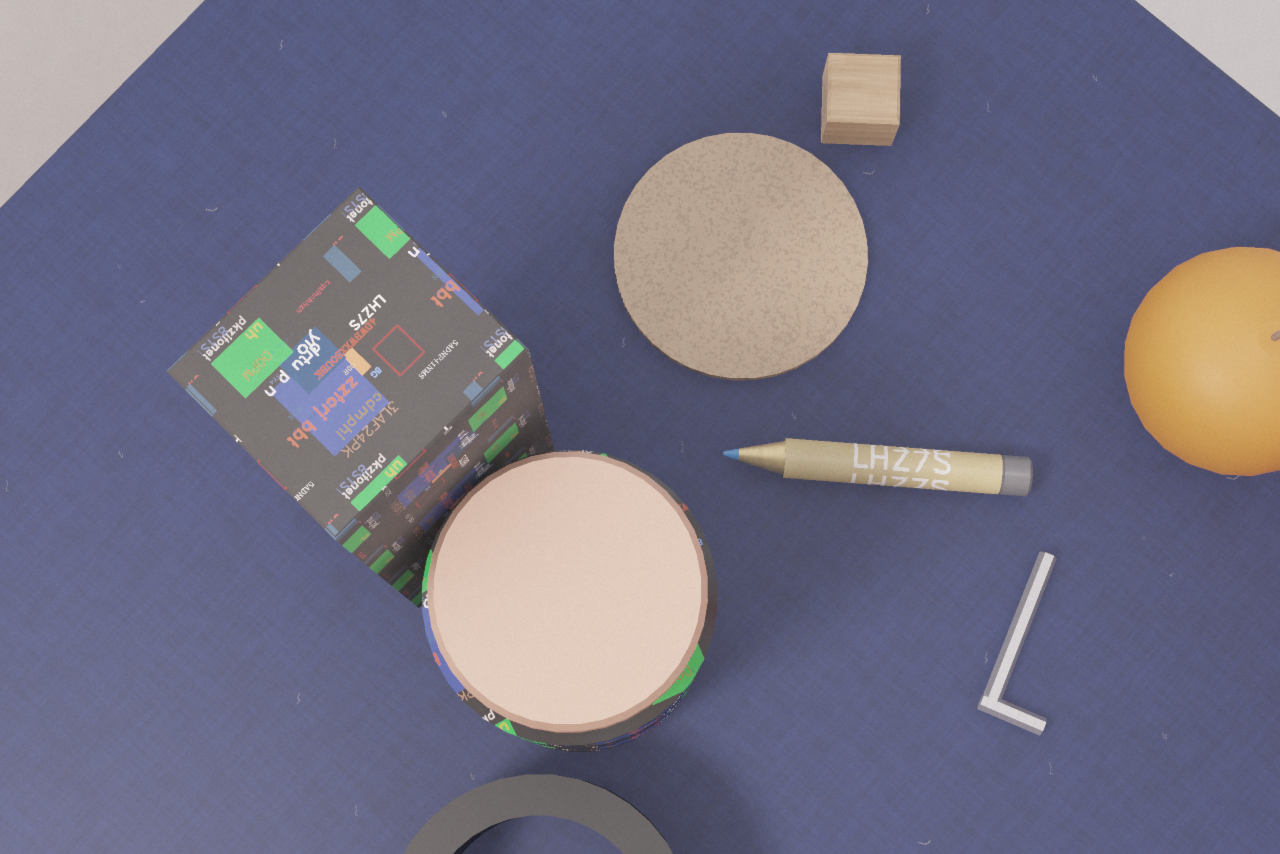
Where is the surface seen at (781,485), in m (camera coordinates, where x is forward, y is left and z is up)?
(0.717, -0.052, -0.021)

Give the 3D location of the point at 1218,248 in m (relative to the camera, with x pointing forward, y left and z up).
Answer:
(0.734, -0.216, 0.067)

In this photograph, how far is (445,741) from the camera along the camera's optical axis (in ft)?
2.30

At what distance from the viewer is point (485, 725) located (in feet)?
2.30

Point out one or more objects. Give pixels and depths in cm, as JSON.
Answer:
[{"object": "box", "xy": [369, 387], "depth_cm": 52.1}, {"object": "hex key", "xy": [1013, 649], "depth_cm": 70.1}]

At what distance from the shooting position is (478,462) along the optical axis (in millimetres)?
589

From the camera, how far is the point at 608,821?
0.65 m

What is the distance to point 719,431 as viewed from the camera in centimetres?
72.1

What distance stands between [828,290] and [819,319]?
0.01 metres

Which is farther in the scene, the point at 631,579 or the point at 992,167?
the point at 992,167

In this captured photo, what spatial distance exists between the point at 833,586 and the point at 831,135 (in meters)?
0.17

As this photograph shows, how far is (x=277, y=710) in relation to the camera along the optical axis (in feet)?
2.31

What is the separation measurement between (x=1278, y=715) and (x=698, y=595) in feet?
0.83

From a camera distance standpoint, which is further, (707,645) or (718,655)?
(718,655)

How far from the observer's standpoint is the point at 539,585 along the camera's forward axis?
0.58 meters

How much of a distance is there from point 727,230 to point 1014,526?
15.1cm

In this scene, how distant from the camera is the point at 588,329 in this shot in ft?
2.39

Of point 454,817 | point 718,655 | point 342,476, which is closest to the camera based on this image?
point 342,476
